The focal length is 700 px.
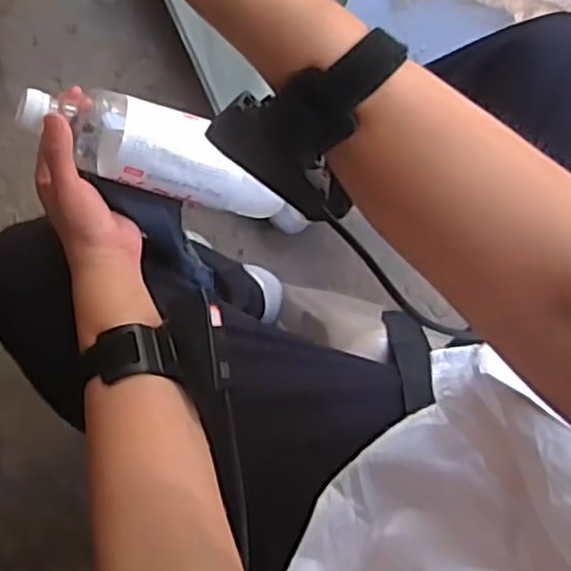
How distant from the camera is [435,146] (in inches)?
12.31

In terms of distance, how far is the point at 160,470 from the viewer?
0.440 m

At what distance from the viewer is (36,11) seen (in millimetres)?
1076

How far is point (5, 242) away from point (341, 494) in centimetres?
32.6

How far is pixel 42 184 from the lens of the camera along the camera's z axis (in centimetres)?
50.5

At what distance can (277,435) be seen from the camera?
0.651 meters

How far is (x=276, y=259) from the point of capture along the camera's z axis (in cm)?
108.2

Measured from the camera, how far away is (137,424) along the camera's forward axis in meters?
0.455

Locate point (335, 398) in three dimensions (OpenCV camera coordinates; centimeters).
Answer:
(3.5, 8.9, 64.1)

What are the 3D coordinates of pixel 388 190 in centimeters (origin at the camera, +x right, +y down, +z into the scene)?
(4.4, -4.5, 32.4)

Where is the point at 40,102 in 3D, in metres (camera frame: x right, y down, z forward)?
(-0.176, -0.131, 0.468)

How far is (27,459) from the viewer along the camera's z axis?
1063 mm

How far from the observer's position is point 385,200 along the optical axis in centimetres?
32.8
